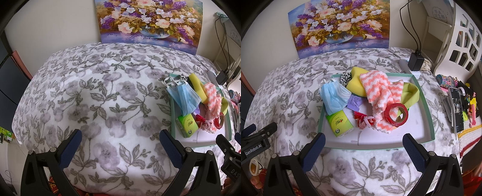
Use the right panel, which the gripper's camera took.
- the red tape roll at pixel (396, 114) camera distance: 20.6 cm
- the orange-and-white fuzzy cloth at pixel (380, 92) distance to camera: 21.0 cm
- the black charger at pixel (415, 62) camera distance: 25.9 cm
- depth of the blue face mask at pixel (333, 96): 22.0 cm
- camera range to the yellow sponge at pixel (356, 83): 22.4 cm
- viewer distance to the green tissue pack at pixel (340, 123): 21.3 cm
